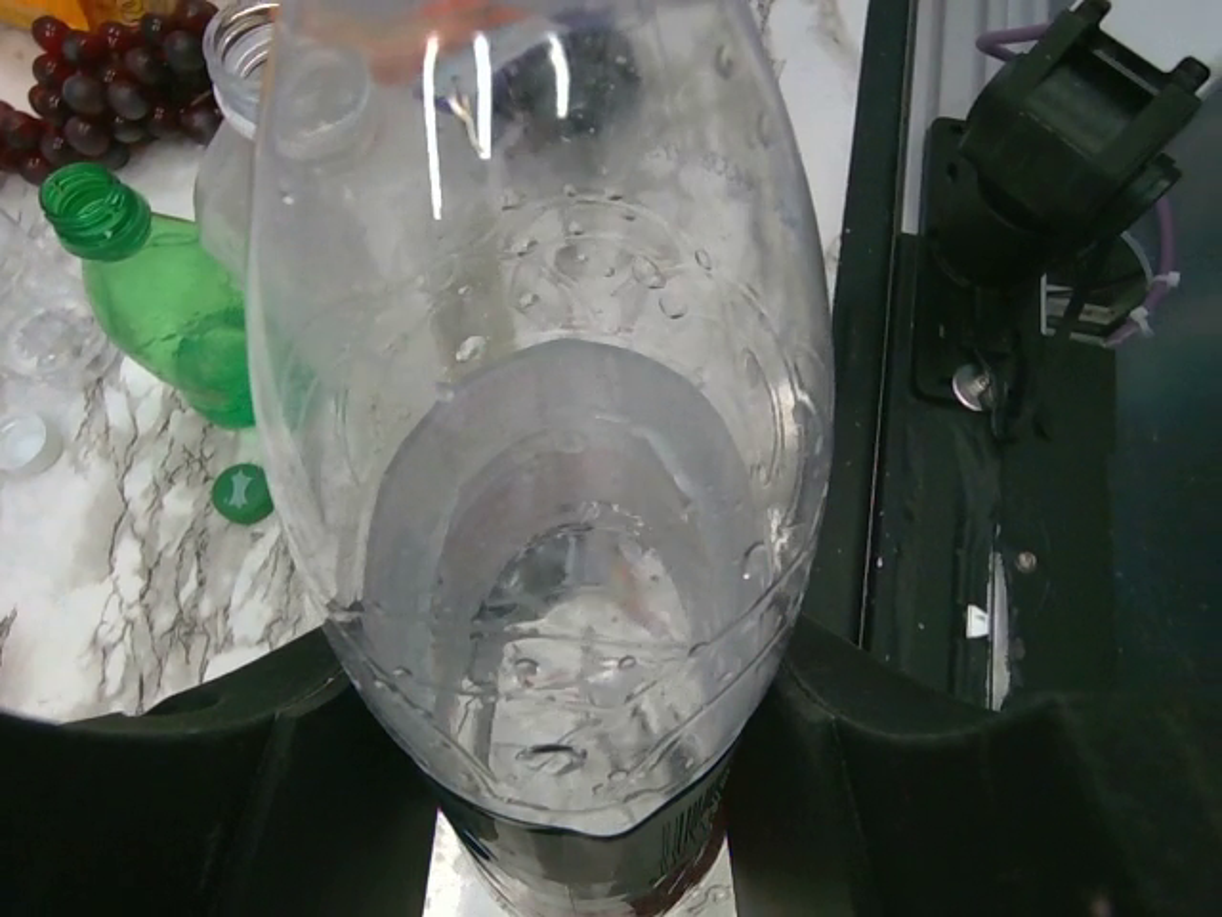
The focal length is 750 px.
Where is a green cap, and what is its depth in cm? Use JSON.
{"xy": [239, 491], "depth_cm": 37.0}
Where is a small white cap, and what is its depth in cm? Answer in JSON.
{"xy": [31, 444], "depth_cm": 38.6}
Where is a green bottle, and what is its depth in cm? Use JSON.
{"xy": [167, 304], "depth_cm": 29.1}
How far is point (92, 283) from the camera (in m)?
0.28
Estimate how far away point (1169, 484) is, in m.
0.40
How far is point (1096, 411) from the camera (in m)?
0.41
